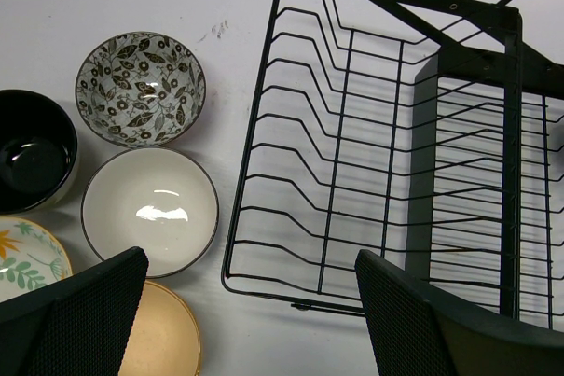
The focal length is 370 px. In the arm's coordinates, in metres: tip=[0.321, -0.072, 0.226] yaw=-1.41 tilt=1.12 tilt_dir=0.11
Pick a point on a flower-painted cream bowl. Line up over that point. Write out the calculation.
Flower-painted cream bowl: at (16, 257)
Where the gripper would land: (234, 280)
Gap right in the image ≈ -0.204 m
Gap up in the image ≈ 0.017 m
Image right, in the arm's axes = (cos(yaw), sin(yaw)) = (cos(-1.41), sin(-1.41)) = (0.160, -0.987)
Image up, in the arm's axes = (-sin(yaw), cos(yaw)) = (0.987, 0.160)
Move = gap right × image right + gap up × image up = -0.204 × (0.160, -0.987) + 0.017 × (0.987, 0.160) = (-0.016, 0.204) m
New position = tip + move = (0.321, -0.072) + (-0.016, 0.204) = (0.305, 0.132) m
Distance to move = √((-0.016)² + 0.204²) = 0.205 m
Lined up already (within 0.02 m)? 0.205 ≥ 0.02, so no
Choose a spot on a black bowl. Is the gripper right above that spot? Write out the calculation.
Black bowl: at (21, 151)
Where the gripper would land: (234, 280)
Gap right in the image ≈ -0.212 m
Gap up in the image ≈ 0.118 m
Image right, in the arm's axes = (cos(yaw), sin(yaw)) = (cos(-1.41), sin(-1.41)) = (0.160, -0.987)
Image up, in the arm's axes = (-sin(yaw), cos(yaw)) = (0.987, 0.160)
Move = gap right × image right + gap up × image up = -0.212 × (0.160, -0.987) + 0.118 × (0.987, 0.160) = (0.083, 0.228) m
New position = tip + move = (0.321, -0.072) + (0.083, 0.228) = (0.404, 0.156) m
Distance to move = √(0.083² + 0.228²) = 0.243 m
Lined up (within 0.02 m)? 0.243 ≥ 0.02, so no
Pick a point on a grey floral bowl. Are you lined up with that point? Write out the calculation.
Grey floral bowl: at (140, 88)
Where the gripper would land: (234, 280)
Gap right in the image ≈ -0.106 m
Gap up in the image ≈ 0.196 m
Image right, in the arm's axes = (cos(yaw), sin(yaw)) = (cos(-1.41), sin(-1.41)) = (0.160, -0.987)
Image up, in the arm's axes = (-sin(yaw), cos(yaw)) = (0.987, 0.160)
Move = gap right × image right + gap up × image up = -0.106 × (0.160, -0.987) + 0.196 × (0.987, 0.160) = (0.176, 0.136) m
New position = tip + move = (0.321, -0.072) + (0.176, 0.136) = (0.497, 0.064) m
Distance to move = √(0.176² + 0.136²) = 0.222 m
Lined up (within 0.02 m)? 0.222 ≥ 0.02, so no
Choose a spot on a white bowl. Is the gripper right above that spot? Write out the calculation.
White bowl: at (150, 200)
Where the gripper would land: (234, 280)
Gap right in the image ≈ -0.083 m
Gap up in the image ≈ 0.074 m
Image right, in the arm's axes = (cos(yaw), sin(yaw)) = (cos(-1.41), sin(-1.41)) = (0.160, -0.987)
Image up, in the arm's axes = (-sin(yaw), cos(yaw)) = (0.987, 0.160)
Move = gap right × image right + gap up × image up = -0.083 × (0.160, -0.987) + 0.074 × (0.987, 0.160) = (0.060, 0.094) m
New position = tip + move = (0.321, -0.072) + (0.060, 0.094) = (0.381, 0.022) m
Distance to move = √(0.060² + 0.094²) = 0.112 m
Lined up (within 0.02 m)? 0.112 ≥ 0.02, so no
